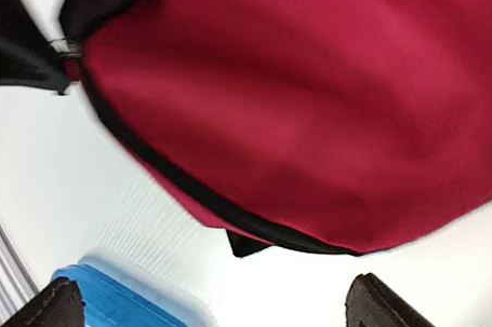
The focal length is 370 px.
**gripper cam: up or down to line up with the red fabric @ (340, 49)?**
up

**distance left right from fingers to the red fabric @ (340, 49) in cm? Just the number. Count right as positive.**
5.6

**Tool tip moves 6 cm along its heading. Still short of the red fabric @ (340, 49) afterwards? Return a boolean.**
true

